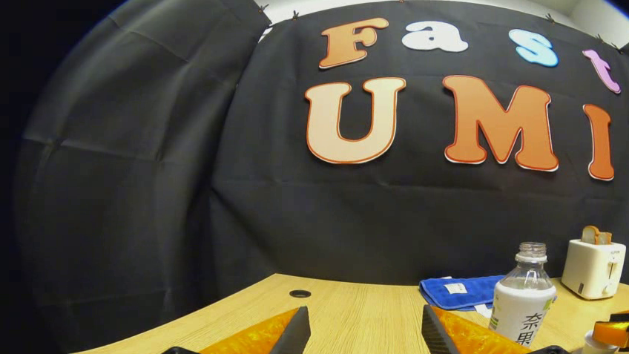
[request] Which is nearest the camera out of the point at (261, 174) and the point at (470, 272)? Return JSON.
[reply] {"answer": "point at (470, 272)"}
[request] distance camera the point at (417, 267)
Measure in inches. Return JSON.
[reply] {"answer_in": 20.7}
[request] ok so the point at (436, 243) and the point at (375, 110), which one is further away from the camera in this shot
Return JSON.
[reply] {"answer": "point at (375, 110)"}
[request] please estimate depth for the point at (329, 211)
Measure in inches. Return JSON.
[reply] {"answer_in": 24.6}
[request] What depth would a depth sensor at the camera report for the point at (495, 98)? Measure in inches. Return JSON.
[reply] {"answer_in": 19.9}
